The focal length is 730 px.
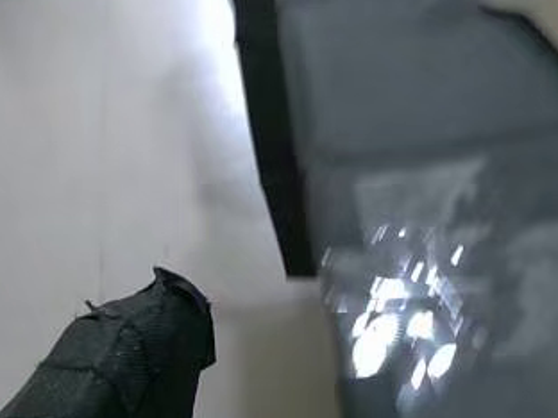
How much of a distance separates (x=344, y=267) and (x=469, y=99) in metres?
0.129

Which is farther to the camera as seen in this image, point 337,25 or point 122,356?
point 337,25

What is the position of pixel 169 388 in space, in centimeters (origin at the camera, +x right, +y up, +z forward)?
(-1.3, -2.2, 9.1)

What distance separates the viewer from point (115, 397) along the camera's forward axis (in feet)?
0.256

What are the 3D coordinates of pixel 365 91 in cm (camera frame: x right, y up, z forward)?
(4.4, 5.9, 36.4)

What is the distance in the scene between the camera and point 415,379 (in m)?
0.212

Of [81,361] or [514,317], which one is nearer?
[81,361]

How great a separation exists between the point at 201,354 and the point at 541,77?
0.290 metres

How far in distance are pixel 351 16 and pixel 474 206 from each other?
21.4 cm

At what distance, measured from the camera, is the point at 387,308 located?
0.238m

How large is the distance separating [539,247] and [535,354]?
0.165 ft

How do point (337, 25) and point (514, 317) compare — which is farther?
point (337, 25)

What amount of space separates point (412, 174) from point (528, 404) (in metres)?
0.125

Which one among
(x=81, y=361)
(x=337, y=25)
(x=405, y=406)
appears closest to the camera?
(x=81, y=361)

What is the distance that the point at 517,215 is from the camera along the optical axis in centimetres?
26.3

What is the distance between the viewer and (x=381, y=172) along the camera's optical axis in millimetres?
303

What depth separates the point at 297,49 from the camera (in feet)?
1.404

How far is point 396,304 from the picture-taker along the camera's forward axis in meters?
0.238

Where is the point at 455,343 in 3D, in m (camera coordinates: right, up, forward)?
(0.054, -0.042, 0.219)

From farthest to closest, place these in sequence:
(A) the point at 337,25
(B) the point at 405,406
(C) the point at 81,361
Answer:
(A) the point at 337,25, (B) the point at 405,406, (C) the point at 81,361

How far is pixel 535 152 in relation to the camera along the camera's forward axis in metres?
0.293

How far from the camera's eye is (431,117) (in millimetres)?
333

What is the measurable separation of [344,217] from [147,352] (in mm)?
202
